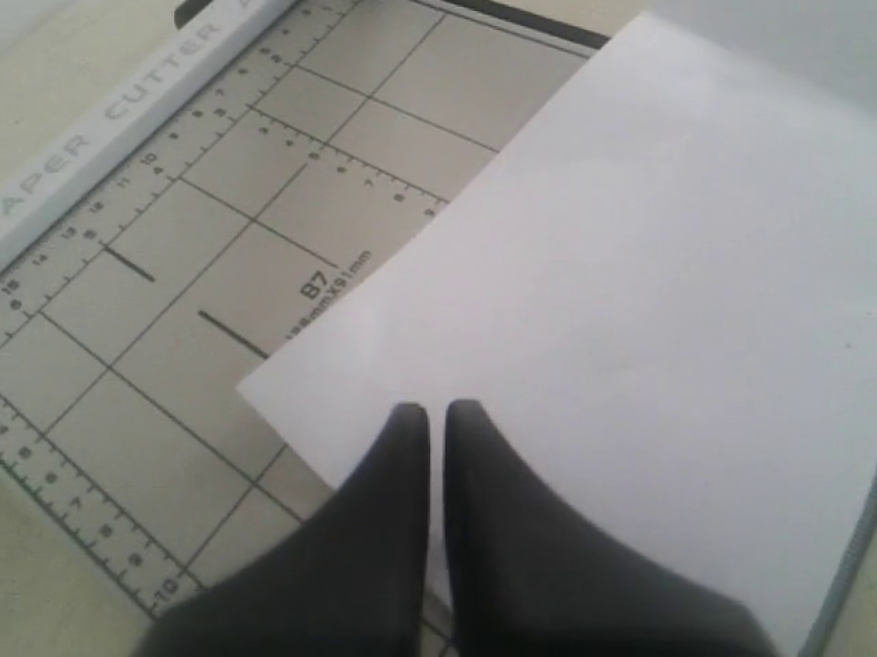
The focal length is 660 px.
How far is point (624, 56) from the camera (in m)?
0.181
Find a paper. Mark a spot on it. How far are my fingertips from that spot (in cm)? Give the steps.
Where the fingertips would meet: pixel (427, 452), depth: about 12.1 cm
Paper: pixel (647, 288), depth: about 14.6 cm
Ahead = object depth - fingertip depth = 14.6 - 12.1 = 2.5 cm
Right of the fingertips: about 4.8 cm
Down from the fingertips: about -3.1 cm
Total distance = sqrt(ahead^2 + right^2 + down^2) = sqrt(2.5^2 + 4.8^2 + (-3.1)^2) = 6.2 cm
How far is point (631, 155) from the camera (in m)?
0.165
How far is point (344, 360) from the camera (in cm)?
14.9
